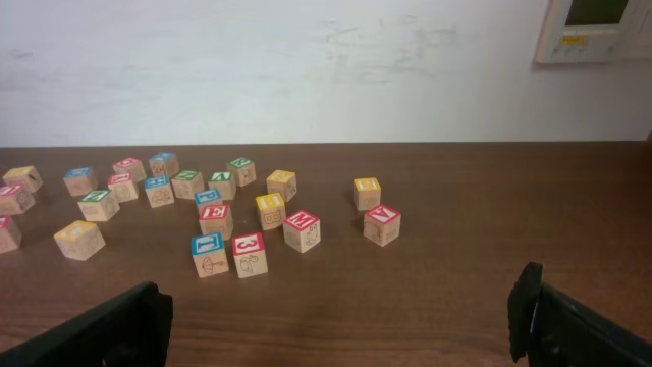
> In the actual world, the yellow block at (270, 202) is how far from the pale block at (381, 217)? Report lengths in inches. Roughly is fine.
5in.
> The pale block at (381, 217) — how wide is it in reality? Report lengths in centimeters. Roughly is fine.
4cm.
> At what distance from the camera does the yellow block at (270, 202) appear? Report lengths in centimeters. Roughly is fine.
40cm.
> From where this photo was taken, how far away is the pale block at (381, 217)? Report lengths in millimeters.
365mm.
